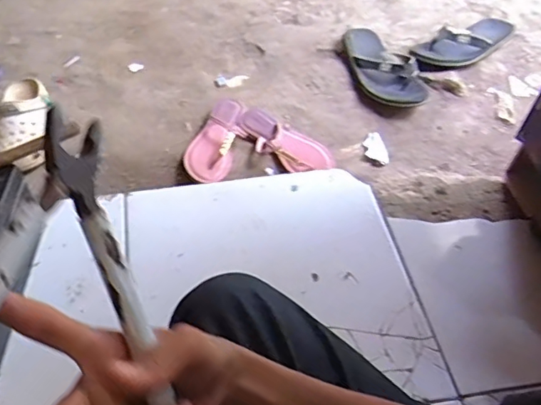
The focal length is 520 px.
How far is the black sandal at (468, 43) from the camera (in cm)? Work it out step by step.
Edges: (409, 51), (514, 30)
Real size ≈ 23.7 cm
Size in the image = √((514 − 409)² + (51 − 30)²) = 107 px
Distance = focal length × real size ÷ size in the image = 520 × 23.7 ÷ 107 = 115.2 cm
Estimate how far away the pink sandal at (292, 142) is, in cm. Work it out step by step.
Edges: (241, 115), (334, 167)
Real size ≈ 20.6 cm
Size in the image = √((334 − 241)² + (167 − 115)²) = 107 px
Distance = focal length × real size ÷ size in the image = 520 × 20.6 ÷ 107 = 100.1 cm
